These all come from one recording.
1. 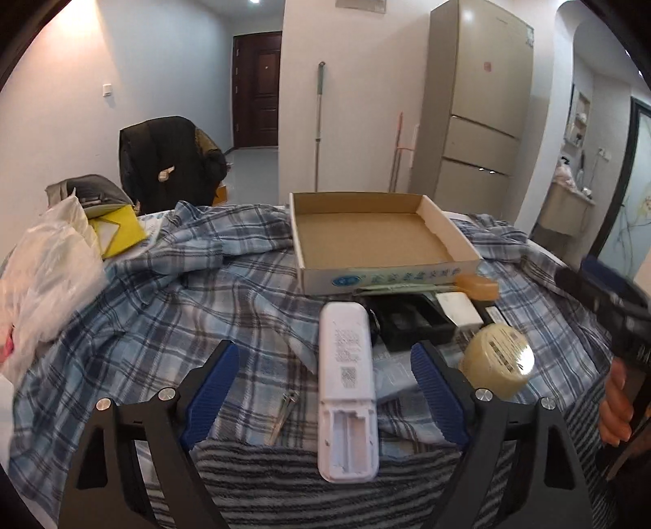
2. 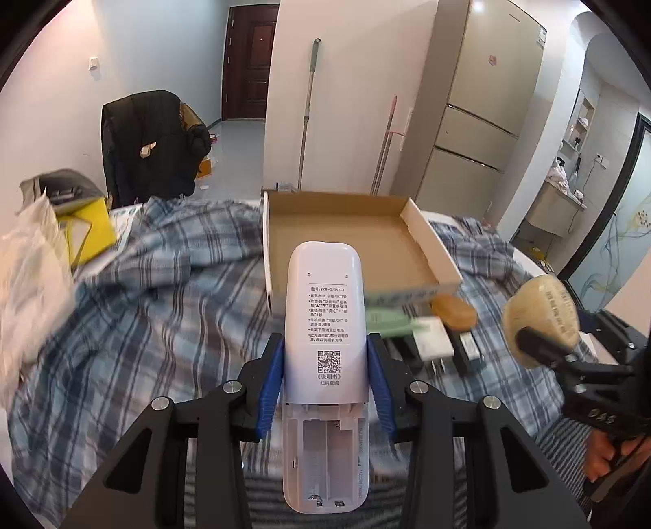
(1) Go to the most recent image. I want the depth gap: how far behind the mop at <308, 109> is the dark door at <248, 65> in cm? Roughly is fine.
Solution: 143 cm
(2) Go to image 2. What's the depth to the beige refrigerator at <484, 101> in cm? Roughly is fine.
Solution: 84 cm
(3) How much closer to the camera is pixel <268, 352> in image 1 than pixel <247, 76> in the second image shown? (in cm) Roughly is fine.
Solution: 266 cm
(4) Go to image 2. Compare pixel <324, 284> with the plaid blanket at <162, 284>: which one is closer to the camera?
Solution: pixel <324, 284>
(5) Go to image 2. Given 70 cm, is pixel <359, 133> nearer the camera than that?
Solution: no
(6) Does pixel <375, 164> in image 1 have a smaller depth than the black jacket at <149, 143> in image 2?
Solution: no
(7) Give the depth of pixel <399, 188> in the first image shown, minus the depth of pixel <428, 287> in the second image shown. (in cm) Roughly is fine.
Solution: 143 cm
